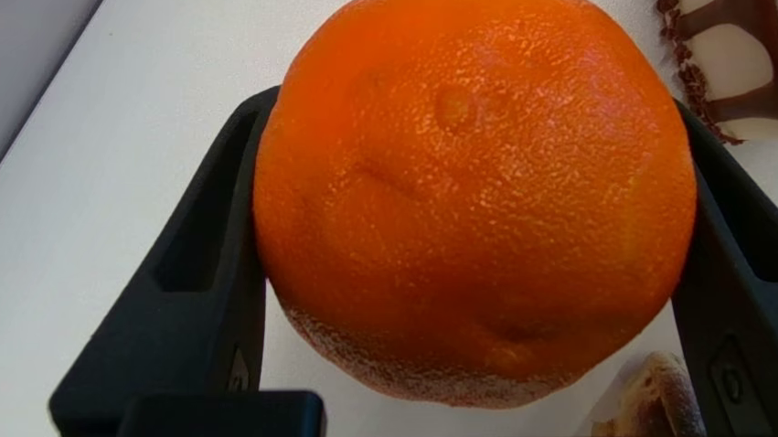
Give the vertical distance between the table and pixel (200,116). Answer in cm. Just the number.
0.0
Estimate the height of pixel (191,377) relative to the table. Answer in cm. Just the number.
9.5
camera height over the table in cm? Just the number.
15.8
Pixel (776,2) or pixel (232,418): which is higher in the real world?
pixel (232,418)
